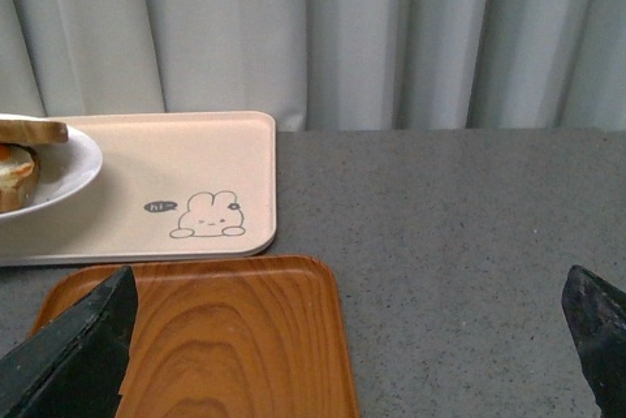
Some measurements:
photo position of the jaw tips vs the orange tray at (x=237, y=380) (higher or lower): higher
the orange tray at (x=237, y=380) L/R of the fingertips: left
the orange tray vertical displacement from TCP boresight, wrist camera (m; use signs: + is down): 0.226
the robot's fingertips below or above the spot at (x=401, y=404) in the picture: above
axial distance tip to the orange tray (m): 0.147
